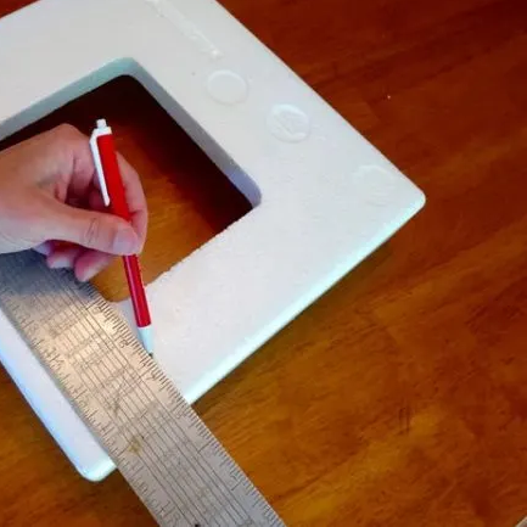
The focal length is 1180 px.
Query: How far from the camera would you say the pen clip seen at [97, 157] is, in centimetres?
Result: 67.1 cm
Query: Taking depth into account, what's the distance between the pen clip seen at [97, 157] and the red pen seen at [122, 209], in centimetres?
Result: 3.3 cm
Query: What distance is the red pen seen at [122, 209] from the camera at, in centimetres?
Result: 67.9 cm
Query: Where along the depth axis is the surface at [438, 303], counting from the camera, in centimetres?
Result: 73.3 cm
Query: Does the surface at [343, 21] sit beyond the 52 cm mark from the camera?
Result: Yes
